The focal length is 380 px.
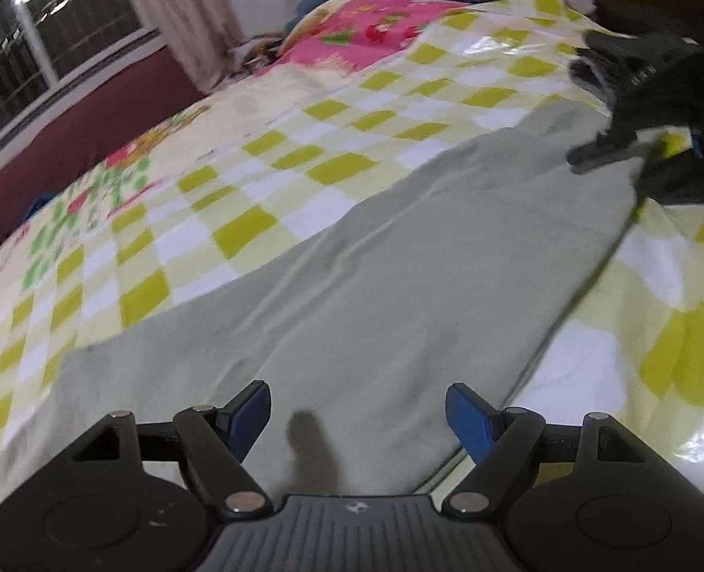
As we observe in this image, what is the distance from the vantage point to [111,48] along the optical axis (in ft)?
4.99

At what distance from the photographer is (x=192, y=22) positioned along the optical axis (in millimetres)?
1521

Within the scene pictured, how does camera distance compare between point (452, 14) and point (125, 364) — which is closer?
point (125, 364)

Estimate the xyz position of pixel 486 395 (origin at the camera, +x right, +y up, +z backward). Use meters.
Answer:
(0.058, -0.047, -0.152)

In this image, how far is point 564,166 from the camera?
0.26 metres

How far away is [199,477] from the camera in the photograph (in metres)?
0.07

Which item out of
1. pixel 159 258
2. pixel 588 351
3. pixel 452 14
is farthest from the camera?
pixel 452 14

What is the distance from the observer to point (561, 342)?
157 mm

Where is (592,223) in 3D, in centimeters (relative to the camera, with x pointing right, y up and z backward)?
(15.3, 4.2, -20.6)

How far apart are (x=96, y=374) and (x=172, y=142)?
1.966 feet

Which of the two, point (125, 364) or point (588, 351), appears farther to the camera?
point (125, 364)

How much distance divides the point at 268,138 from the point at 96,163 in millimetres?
1634

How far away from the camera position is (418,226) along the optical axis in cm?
25.0

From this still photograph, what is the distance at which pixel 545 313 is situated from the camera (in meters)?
0.17

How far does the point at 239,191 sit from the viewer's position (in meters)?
0.39

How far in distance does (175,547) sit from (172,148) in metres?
0.74

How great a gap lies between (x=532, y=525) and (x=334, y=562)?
33mm

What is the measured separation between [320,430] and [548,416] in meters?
0.10

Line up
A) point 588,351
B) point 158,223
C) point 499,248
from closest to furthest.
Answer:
point 588,351
point 499,248
point 158,223

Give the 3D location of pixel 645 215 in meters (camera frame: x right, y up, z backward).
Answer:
(0.193, 0.049, -0.195)

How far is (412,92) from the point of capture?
1.624 feet

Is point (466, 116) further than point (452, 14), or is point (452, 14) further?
point (452, 14)

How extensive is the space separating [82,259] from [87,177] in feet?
2.04
